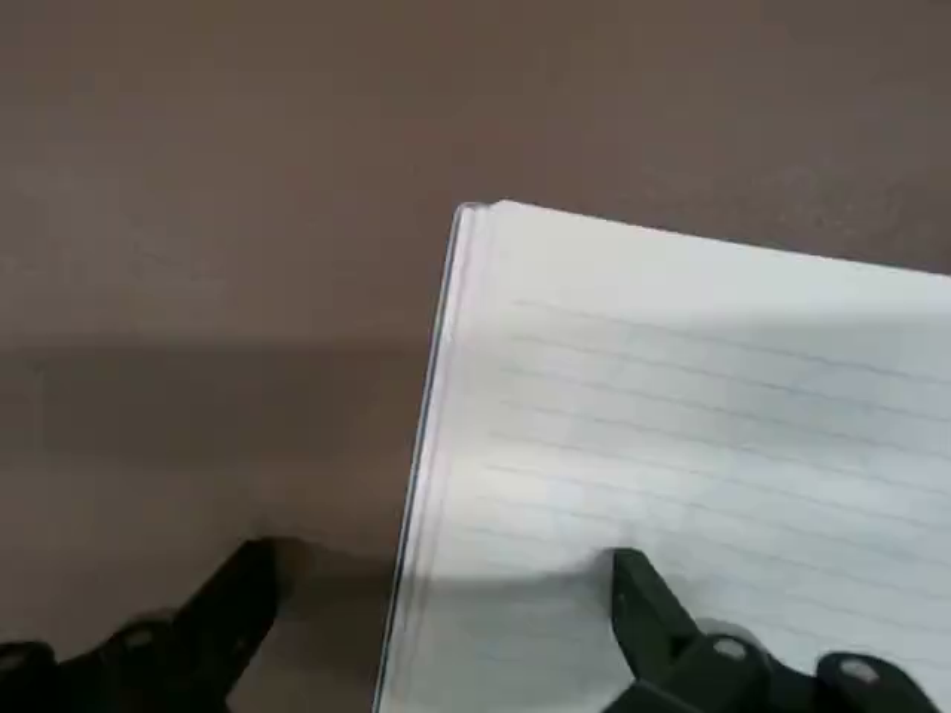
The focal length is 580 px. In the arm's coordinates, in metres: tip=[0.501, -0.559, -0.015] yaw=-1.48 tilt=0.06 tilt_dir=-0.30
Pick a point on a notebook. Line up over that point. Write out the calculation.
Notebook: at (728, 409)
Spot straight below the gripper: (447, 551)
Error right in the picture: about 0.067 m
Error up in the picture: about 0.041 m
Picture right, in the arm's axes = (cos(yaw), sin(yaw)) = (cos(-1.48), sin(-1.48)) = (0.091, -0.996)
Picture up, in the arm's axes = (-sin(yaw), cos(yaw)) = (0.996, 0.091)
Move = error right * picture right + error up * picture up = 0.067 * (0.091, -0.996) + 0.041 * (0.996, 0.091) = (0.047, -0.063) m
New position = tip + move = (0.501, -0.559) + (0.047, -0.063) = (0.548, -0.622) m
Length of the move = sqrt(0.047^2 + (-0.063)^2) = 0.079 m
Already lined up (within 0.02 m)? 0.079 >= 0.02, so no
